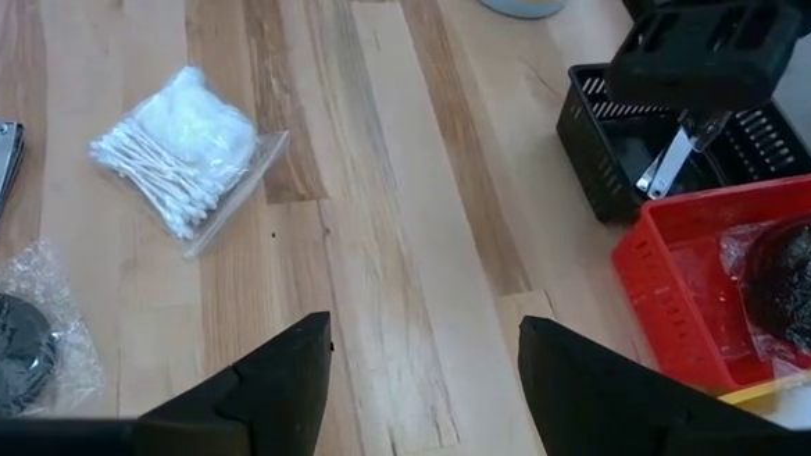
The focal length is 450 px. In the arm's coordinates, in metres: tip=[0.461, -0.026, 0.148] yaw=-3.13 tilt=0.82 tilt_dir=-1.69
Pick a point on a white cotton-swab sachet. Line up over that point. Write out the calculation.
White cotton-swab sachet: pixel (185, 148)
Spot straight below the gripper: (360, 409)
Gap right in the picture: about -0.114 m
Gap up in the picture: about 0.146 m
Picture right, in the arm's axes = (cos(yaw), sin(yaw)) = (cos(-3.13), sin(-3.13)) = (-1.000, -0.012)
Picture up, in the arm's axes = (-sin(yaw), cos(yaw)) = (0.012, -1.000)
Move = gap right * picture right + gap up * picture up = -0.114 * (-1.000, -0.012) + 0.146 * (0.012, -1.000) = (0.116, -0.145) m
Target = tip + move = (0.461, -0.026) + (0.116, -0.145) = (0.577, -0.171) m
Length of the move = sqrt(0.116^2 + (-0.145)^2) = 0.186 m
Lined up already (within 0.02 m)? 0.186 >= 0.02, so no
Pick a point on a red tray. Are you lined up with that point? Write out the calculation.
Red tray: pixel (682, 291)
Spot straight below the gripper: (360, 409)
Gap right in the picture: about 0.171 m
Gap up in the picture: about 0.059 m
Picture right, in the arm's axes = (cos(yaw), sin(yaw)) = (cos(-3.13), sin(-3.13)) = (-1.000, -0.012)
Picture up, in the arm's axes = (-sin(yaw), cos(yaw)) = (0.012, -1.000)
Move = gap right * picture right + gap up * picture up = 0.171 * (-1.000, -0.012) + 0.059 * (0.012, -1.000) = (-0.170, -0.061) m
Target = tip + move = (0.461, -0.026) + (-0.170, -0.061) = (0.291, -0.087) m
Length of the move = sqrt((-0.170)^2 + (-0.061)^2) = 0.181 m
Lined up (within 0.02 m)? 0.181 >= 0.02, so no
